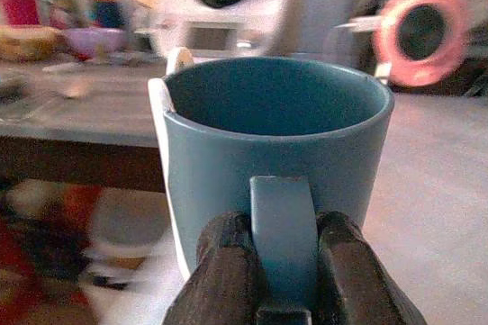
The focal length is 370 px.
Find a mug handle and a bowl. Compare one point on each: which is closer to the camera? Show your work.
Mug handle: at (284, 227), depth ≈ 7.9 cm
Bowl: at (90, 42), depth ≈ 84.7 cm
Comparison: 7.9 < 84.7
Answer: mug handle
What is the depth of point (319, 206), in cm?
10.1
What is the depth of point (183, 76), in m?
0.14
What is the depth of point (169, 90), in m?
0.14
